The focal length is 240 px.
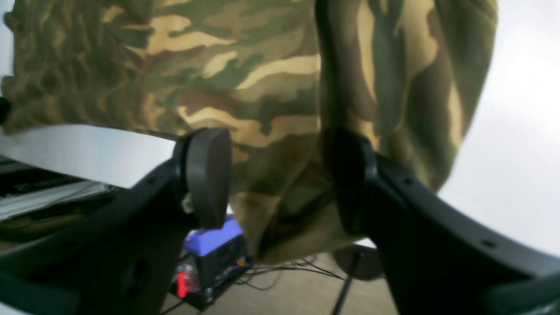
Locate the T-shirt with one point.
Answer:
(289, 192)

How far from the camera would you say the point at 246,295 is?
120.2 cm

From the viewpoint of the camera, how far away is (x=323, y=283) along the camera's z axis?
1011 millimetres

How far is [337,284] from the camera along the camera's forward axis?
98.4 cm
